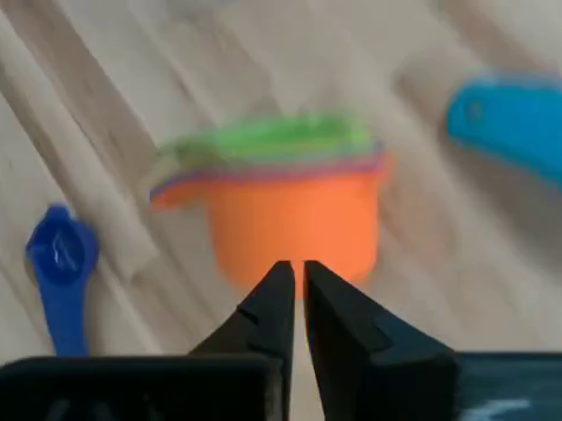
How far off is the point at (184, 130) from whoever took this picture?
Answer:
0.252 metres
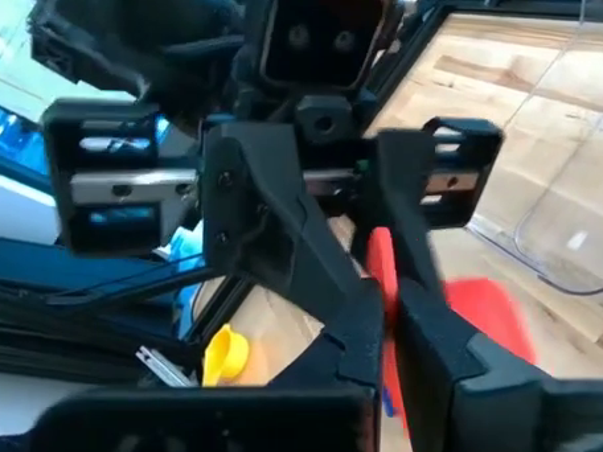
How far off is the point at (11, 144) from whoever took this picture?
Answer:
3.115 metres
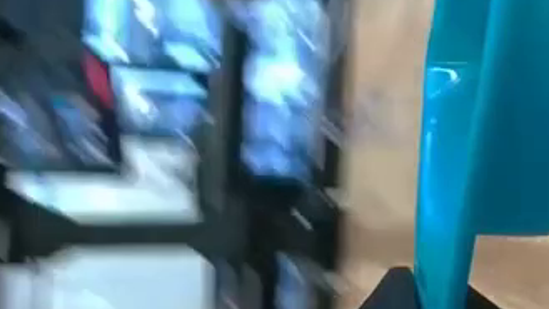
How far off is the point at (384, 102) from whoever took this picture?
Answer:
0.568 metres
